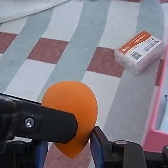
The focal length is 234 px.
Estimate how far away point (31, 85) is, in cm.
45.0
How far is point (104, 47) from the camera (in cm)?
48.1
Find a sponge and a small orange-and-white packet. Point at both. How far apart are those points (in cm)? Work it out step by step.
Sponge: pixel (78, 100), depth: about 14.2 cm
Small orange-and-white packet: pixel (138, 52), depth: about 41.5 cm
Difference across the image: about 14.1 cm
Depth difference = 41.5 - 14.2 = 27.3 cm
Total distance = sqrt(difference across the image^2 + depth difference^2) = sqrt(14.1^2 + 27.3^2) = 30.7 cm
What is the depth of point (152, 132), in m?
0.24
